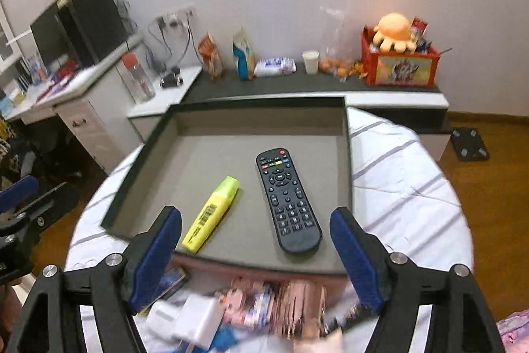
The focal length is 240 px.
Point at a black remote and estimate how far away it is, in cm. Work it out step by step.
Position in the image: (287, 199)
Edges: (269, 209), (306, 196)
Size in the image = √((306 − 269)² + (209 − 196)²) = 39 px
True size ≈ 4.4 cm
Depth = focal length × true size ÷ size in the image = 240 × 4.4 ÷ 39 = 27.1 cm
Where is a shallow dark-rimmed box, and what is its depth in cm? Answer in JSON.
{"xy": [259, 110], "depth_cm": 36.0}
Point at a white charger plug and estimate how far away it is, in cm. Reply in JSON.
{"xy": [198, 316], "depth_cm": 18.7}
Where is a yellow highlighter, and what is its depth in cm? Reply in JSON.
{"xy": [212, 214], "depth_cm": 27.6}
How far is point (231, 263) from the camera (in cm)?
19.5
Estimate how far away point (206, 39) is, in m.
1.091
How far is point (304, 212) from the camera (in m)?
0.251
